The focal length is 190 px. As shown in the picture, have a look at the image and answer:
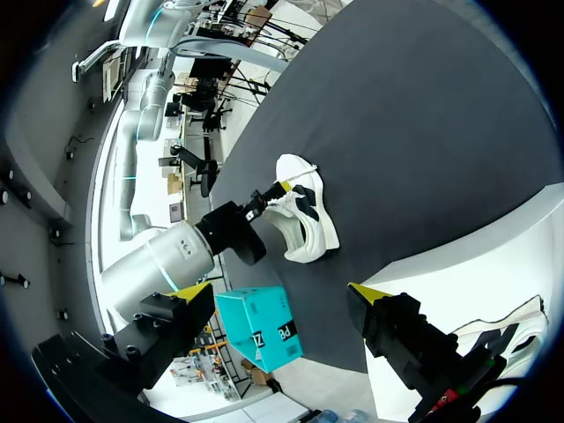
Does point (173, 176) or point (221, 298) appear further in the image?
point (173, 176)

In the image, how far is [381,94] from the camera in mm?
283

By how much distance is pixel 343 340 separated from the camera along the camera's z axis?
0.40 m

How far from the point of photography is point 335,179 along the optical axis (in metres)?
0.41

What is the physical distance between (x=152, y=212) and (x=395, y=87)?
12.103 ft

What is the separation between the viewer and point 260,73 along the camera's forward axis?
203.4 centimetres

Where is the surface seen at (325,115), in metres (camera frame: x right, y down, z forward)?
(0.113, -0.254, 0.409)

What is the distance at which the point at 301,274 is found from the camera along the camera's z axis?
52.8 cm

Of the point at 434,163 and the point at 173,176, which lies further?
the point at 173,176

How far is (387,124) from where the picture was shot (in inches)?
11.34

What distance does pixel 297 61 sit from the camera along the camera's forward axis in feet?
1.51

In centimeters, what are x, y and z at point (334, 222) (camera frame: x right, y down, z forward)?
(12.6, 1.5, 42.2)

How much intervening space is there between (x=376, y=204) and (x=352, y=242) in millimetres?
102

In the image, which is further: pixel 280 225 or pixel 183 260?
pixel 280 225

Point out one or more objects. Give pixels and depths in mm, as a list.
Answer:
- teal box (260, 329): 503 mm
- shoe (308, 212): 408 mm

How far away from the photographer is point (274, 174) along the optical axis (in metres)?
0.60

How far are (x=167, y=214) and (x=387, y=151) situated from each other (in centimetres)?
356.9

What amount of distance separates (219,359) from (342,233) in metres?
3.11
